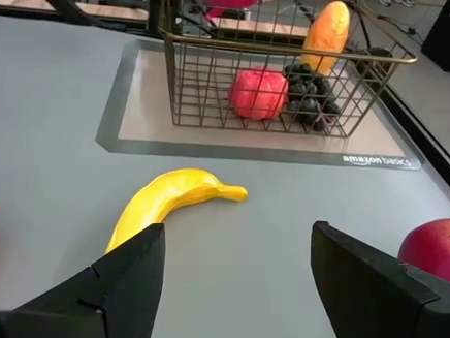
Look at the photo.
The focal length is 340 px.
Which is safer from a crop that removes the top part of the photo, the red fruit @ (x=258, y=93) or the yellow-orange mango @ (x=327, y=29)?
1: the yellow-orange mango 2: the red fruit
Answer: 2
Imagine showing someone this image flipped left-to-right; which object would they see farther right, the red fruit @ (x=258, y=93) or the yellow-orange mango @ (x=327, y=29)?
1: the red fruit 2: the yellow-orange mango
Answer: 1
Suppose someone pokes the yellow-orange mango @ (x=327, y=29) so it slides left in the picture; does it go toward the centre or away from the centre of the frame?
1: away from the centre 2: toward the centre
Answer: 2
